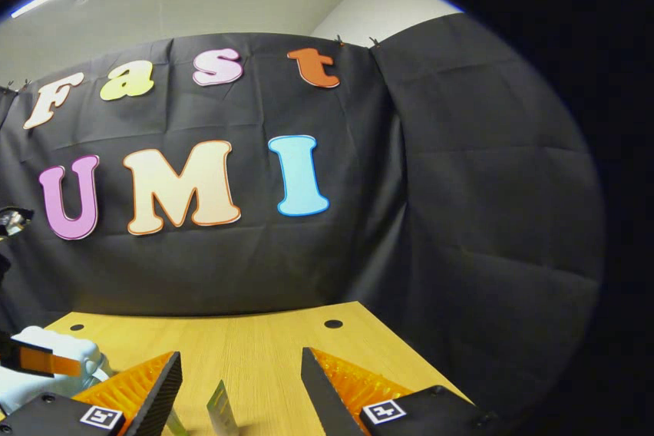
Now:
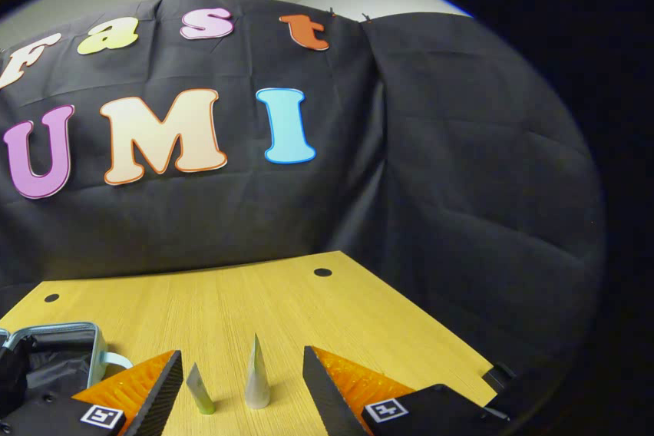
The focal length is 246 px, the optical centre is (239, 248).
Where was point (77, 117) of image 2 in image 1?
[102, 166]
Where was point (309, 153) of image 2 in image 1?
[322, 203]
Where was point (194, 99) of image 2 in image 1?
[208, 152]
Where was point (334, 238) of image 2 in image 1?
[351, 290]
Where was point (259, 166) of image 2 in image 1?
[272, 219]
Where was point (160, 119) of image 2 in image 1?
[178, 172]
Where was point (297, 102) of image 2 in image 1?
[309, 149]
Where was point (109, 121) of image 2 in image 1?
[131, 173]
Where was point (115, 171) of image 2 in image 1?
[137, 222]
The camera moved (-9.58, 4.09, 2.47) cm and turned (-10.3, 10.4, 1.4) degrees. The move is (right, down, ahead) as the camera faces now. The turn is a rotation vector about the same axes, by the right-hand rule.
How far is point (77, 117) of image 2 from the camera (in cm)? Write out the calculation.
Match in image 1: (102, 166)
Lens distortion: too large to triangulate
Estimated depth ≈ 52.1 cm
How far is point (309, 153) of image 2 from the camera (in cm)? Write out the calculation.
Match in image 1: (322, 203)
Lens distortion: too large to triangulate
Estimated depth ≈ 72.1 cm
